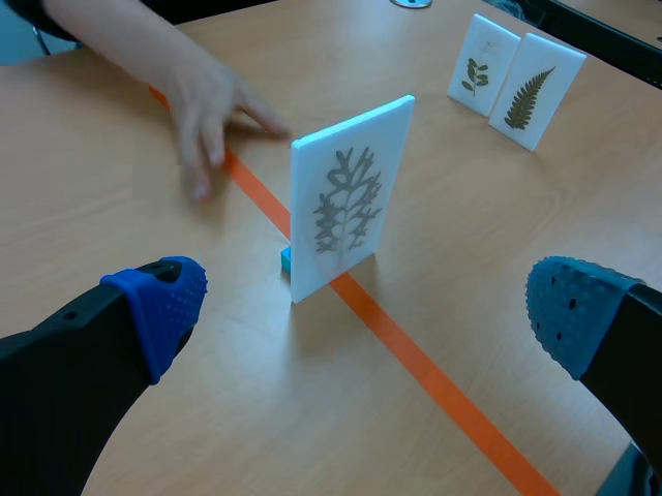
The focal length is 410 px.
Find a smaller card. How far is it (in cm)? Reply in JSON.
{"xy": [488, 51], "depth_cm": 46.1}
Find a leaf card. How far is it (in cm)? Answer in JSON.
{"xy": [345, 164], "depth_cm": 24.7}
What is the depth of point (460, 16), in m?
0.657
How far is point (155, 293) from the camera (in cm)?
8.7
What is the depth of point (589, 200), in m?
0.424
